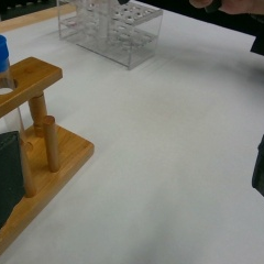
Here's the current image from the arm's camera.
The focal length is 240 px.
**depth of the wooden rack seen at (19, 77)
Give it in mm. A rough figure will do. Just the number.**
176

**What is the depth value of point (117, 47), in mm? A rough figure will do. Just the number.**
379

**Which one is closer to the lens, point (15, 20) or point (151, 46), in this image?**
point (151, 46)

